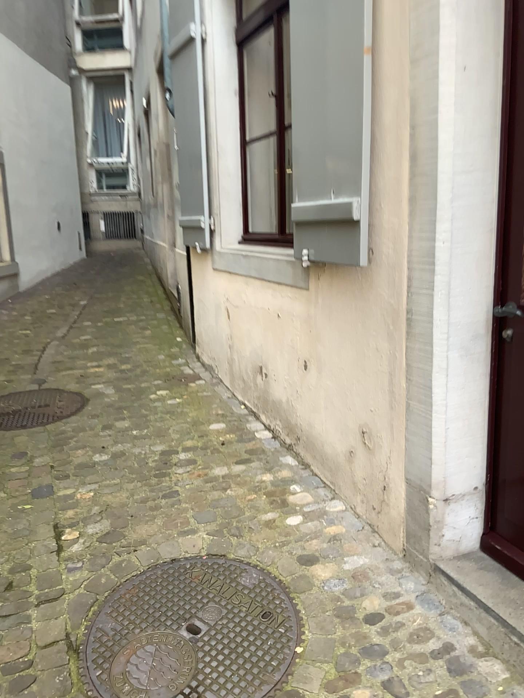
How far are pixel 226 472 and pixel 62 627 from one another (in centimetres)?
108

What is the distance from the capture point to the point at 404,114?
186 cm

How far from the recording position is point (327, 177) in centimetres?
227

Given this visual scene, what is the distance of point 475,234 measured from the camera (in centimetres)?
183

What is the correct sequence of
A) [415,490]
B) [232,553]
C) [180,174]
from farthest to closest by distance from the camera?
[180,174] > [232,553] > [415,490]

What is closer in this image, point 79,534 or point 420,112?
point 420,112

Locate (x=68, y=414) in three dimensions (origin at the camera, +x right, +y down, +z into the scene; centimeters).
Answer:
(-118, 45, 356)

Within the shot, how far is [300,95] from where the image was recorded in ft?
7.60

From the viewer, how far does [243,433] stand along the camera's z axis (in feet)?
10.6

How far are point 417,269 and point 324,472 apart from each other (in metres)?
1.23

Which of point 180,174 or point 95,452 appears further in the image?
point 180,174

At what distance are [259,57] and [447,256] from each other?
8.76ft

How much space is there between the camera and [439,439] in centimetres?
194

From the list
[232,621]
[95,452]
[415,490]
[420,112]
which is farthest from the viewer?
[95,452]

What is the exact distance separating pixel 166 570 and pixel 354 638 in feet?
2.41

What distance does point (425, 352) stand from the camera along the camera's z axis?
1889 millimetres

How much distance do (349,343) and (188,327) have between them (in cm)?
277

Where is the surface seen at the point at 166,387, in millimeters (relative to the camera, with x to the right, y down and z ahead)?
(-641, 312, 3951)

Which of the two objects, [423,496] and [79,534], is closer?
[423,496]

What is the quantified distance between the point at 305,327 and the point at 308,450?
0.63 meters

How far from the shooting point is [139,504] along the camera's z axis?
2.57 m

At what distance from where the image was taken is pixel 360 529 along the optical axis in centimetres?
237

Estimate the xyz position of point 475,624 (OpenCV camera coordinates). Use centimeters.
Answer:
(68, 90, 184)
